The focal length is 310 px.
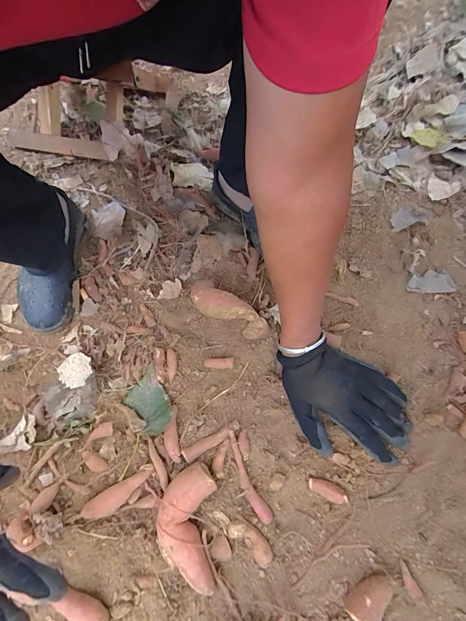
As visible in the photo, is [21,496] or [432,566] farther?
[21,496]

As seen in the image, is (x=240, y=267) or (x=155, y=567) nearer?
(x=155, y=567)

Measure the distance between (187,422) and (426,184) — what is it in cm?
56.5

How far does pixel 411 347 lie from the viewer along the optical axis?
43.0cm

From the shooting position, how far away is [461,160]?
0.56 m

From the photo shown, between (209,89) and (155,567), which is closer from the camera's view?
(155,567)

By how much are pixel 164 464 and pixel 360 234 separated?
0.46m

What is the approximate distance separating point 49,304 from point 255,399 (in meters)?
0.33

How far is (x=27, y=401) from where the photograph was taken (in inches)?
16.56

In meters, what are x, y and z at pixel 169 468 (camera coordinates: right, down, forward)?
(-0.077, 0.192, 0.375)

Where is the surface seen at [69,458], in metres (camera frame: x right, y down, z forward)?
(-0.204, 0.185, 0.386)

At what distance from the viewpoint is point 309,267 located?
29.7cm

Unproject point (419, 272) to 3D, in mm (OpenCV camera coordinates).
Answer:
(290, -60, 481)

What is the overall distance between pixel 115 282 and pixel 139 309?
0.196ft

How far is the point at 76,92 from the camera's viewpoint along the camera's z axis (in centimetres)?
68.0

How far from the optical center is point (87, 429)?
392mm

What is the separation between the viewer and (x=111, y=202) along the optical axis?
1.822 ft

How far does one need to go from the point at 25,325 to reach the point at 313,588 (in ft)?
1.66

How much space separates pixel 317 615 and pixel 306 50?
481mm

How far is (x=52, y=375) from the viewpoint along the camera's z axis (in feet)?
1.42

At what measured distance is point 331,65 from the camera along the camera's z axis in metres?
0.17

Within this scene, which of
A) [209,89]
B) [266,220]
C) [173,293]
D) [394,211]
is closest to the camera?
[266,220]

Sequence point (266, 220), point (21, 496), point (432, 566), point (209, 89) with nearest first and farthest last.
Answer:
point (266, 220), point (432, 566), point (21, 496), point (209, 89)
